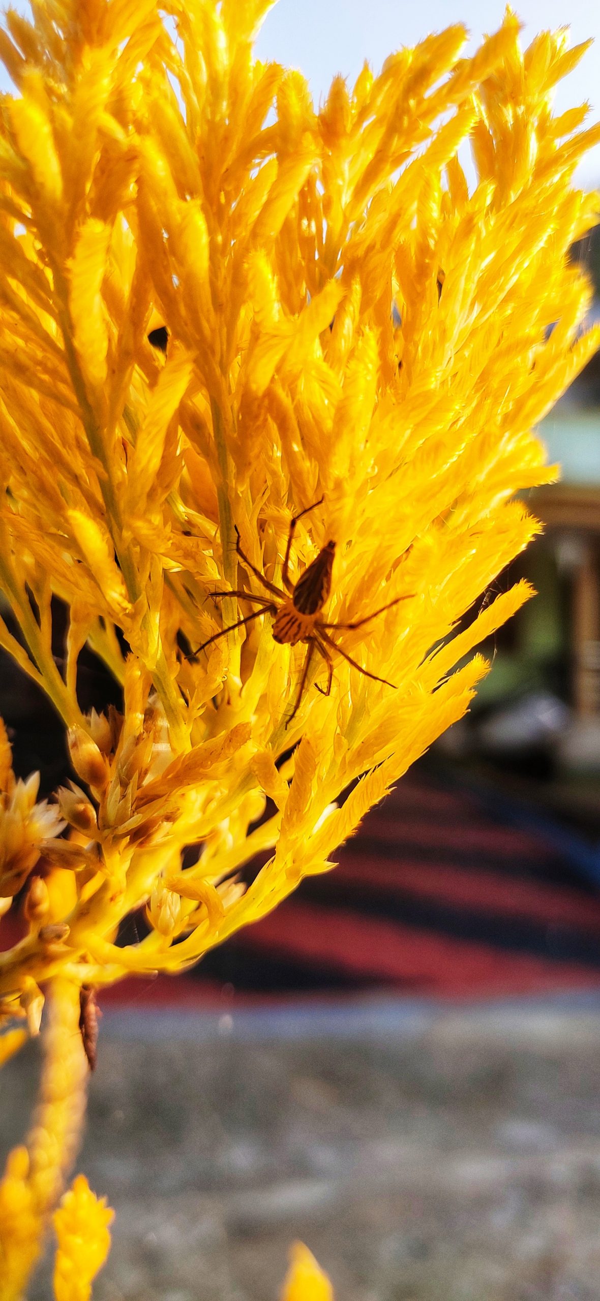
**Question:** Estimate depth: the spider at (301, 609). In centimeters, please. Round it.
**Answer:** Its depth is about 11 cm.

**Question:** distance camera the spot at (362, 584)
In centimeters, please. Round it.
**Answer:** Around 11 cm.

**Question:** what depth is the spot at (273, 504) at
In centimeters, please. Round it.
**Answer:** Depth: 11 cm.

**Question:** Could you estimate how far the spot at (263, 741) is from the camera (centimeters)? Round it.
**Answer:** About 12 cm from the camera.

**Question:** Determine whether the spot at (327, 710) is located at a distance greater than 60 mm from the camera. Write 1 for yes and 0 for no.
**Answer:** 1

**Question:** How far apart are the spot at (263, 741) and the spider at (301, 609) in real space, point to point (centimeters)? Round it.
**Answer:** About 2 cm, straight-line.

